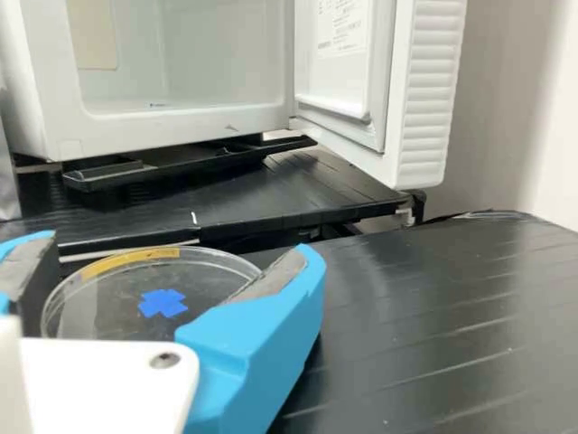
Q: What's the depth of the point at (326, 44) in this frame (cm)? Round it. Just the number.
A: 39
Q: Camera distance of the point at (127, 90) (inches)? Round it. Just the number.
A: 26
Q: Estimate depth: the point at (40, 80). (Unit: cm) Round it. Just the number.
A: 32
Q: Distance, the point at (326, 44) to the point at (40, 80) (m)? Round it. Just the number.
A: 0.25
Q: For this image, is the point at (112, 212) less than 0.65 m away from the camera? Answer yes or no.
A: yes
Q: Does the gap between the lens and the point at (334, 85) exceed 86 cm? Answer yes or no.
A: no
